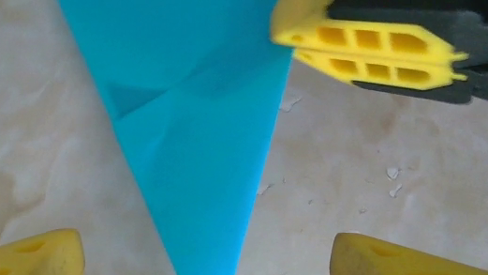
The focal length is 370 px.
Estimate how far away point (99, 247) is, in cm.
16.5
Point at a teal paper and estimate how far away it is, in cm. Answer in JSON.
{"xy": [168, 0], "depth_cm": 16.8}
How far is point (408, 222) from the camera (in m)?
0.202
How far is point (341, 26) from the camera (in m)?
0.112
